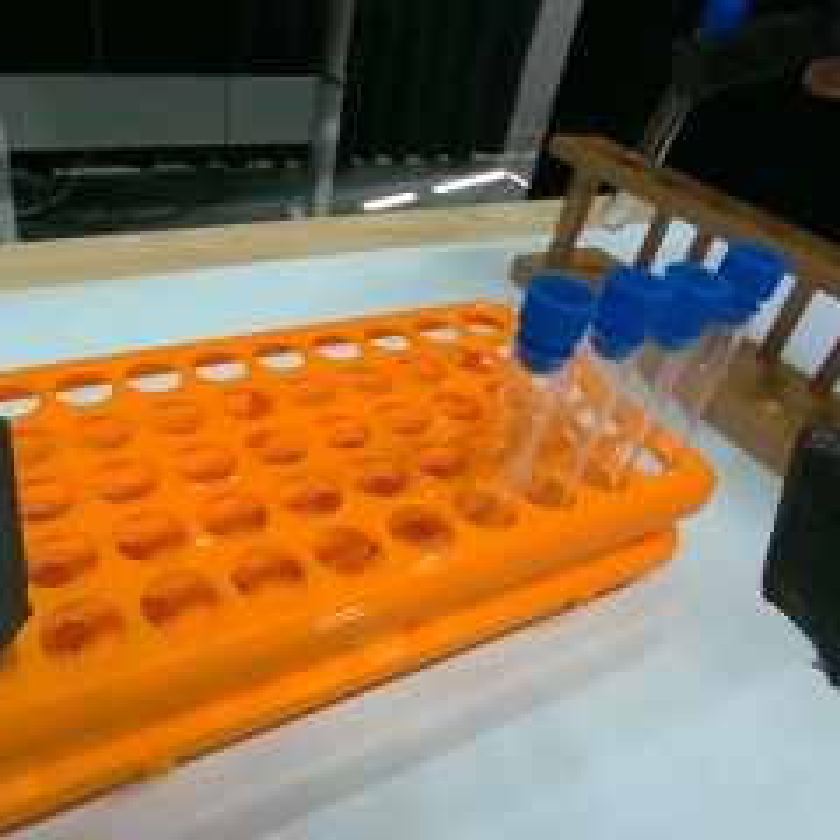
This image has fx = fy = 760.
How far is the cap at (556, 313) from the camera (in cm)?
18.1
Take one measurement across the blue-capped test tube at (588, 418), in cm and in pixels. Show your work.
Physical span ≈ 7.0 cm
Opposite edges: (554, 507), (645, 272)
Apparent span = √((645 - 554)² + (507 - 272)²) = 252 px
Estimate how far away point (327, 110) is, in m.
1.785
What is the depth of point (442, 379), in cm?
26.7
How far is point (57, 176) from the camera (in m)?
2.072
